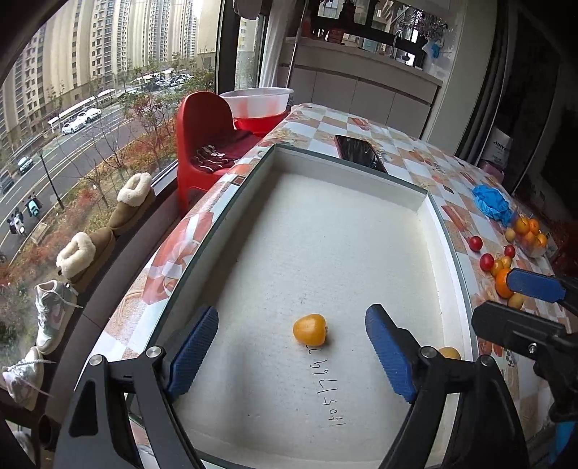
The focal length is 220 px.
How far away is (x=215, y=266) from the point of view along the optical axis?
6.52 inches

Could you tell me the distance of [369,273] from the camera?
0.185m

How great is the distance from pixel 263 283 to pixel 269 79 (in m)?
1.655

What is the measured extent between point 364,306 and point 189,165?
31.56 inches

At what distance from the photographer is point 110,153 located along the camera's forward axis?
79.0 cm

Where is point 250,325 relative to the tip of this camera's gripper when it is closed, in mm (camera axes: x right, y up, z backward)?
(-27, -17, -10)

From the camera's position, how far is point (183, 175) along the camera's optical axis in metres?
0.778

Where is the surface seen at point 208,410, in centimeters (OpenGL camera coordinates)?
(-4.8, -9.5, -9.8)

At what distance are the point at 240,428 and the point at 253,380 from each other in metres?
0.032

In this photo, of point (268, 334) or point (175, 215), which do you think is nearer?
point (268, 334)

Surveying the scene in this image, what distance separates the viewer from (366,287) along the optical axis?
17.4 centimetres

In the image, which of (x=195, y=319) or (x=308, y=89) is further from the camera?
(x=308, y=89)

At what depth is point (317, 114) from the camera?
49.8 cm

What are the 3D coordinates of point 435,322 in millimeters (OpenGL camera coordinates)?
(127, -67, -159)

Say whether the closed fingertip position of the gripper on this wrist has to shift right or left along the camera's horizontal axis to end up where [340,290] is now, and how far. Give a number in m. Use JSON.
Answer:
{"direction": "right", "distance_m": 0.039}

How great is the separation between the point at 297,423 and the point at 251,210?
186 millimetres

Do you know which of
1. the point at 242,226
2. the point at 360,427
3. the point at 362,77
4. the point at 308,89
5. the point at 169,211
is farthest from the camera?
the point at 308,89

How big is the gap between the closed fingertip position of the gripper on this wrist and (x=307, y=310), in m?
0.028

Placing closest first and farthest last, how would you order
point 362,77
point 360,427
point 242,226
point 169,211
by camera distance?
point 360,427 → point 242,226 → point 169,211 → point 362,77

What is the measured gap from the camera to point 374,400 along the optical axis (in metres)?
0.113

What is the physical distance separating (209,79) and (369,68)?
43.77 inches

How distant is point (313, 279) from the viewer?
172 millimetres

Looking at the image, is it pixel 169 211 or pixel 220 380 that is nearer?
pixel 220 380

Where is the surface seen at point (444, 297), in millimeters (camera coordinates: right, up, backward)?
(143, -48, -169)

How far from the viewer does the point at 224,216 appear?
16.3cm

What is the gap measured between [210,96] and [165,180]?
0.421 metres

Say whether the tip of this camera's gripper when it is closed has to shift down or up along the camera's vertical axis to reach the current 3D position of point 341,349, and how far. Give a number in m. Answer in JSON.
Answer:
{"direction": "down", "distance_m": 0.034}
